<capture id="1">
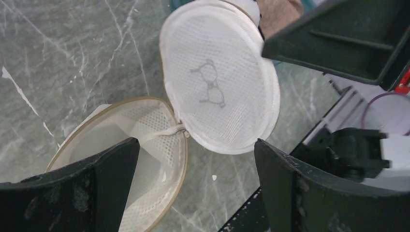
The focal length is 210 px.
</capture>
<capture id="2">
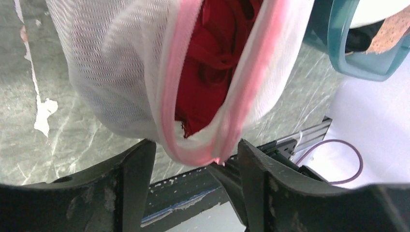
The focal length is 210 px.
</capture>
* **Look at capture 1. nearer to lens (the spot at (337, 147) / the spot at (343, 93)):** The spot at (337, 147).
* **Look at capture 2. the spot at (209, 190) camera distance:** 14.7 in.
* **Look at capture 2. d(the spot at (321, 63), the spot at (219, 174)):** 14.2 in.
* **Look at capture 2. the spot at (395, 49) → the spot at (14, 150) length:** 24.8 in.
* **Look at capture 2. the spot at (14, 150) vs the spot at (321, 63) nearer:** The spot at (14, 150).
